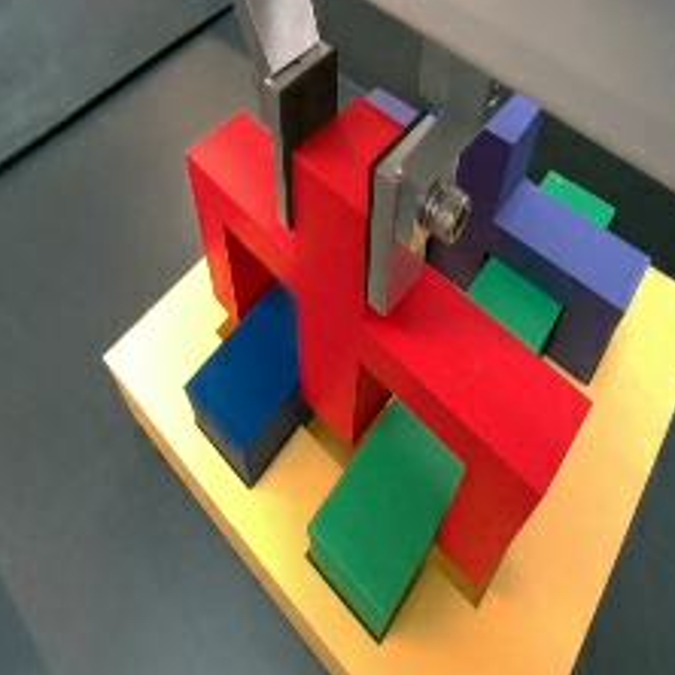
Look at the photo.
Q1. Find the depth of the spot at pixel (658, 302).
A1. 0.259 metres

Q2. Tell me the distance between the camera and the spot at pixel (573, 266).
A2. 0.215 metres

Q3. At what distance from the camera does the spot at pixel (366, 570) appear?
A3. 0.171 metres

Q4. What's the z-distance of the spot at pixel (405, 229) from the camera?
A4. 0.114 metres

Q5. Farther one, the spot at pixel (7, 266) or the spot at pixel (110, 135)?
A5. the spot at pixel (110, 135)

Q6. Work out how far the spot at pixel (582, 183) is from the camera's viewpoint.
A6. 0.339 metres

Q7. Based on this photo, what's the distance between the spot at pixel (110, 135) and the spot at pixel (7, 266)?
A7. 0.124 metres

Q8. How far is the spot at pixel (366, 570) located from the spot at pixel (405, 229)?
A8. 0.100 metres

